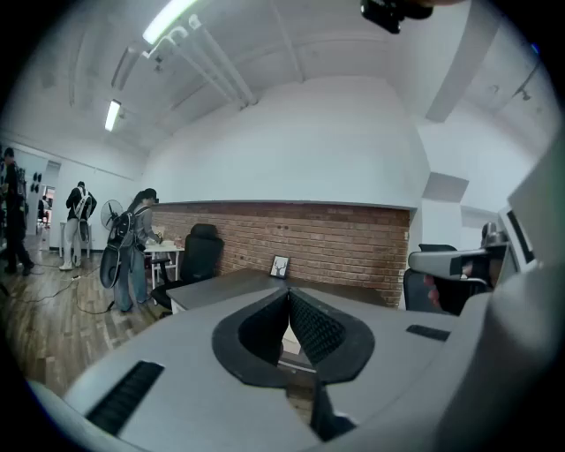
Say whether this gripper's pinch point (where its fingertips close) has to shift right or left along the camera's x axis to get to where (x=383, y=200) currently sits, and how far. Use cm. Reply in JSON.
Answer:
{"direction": "right", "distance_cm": 69.1}

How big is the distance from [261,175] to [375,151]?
990 mm

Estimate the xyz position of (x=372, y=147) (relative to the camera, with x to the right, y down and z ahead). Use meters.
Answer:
(0.699, -0.614, 0.859)

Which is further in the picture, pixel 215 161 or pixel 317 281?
pixel 215 161

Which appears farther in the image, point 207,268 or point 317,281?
point 207,268

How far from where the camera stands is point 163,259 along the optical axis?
105.2 cm

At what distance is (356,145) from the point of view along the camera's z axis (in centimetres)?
90.8

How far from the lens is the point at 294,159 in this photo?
1076mm

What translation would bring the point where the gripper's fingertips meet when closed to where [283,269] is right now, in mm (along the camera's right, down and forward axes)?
(-19, 331, 988)

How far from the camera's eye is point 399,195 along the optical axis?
77.2cm

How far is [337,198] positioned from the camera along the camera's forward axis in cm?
92.8

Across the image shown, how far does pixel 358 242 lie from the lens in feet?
3.192

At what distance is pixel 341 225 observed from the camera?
1.034 metres

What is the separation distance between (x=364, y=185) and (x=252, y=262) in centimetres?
117.9

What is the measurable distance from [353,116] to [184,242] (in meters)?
2.561

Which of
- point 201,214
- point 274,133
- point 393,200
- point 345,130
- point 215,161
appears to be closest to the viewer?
point 393,200

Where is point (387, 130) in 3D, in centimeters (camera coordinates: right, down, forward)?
(86.9, -80.8, 82.3)

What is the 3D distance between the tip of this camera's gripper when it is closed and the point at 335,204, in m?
0.987

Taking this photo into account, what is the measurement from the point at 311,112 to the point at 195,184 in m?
1.618

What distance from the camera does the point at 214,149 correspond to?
1.471 meters

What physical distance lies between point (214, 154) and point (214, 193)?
0.574m

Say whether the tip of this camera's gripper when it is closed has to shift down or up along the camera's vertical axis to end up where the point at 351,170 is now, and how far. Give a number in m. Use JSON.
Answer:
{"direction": "up", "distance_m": 0.463}

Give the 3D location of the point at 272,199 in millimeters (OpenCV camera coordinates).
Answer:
(-108, -218, 1110)

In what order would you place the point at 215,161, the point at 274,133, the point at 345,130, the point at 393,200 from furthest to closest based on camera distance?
the point at 215,161 > the point at 274,133 > the point at 345,130 > the point at 393,200

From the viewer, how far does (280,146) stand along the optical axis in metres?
1.140

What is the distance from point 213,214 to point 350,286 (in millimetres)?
1642

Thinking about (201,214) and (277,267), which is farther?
(201,214)
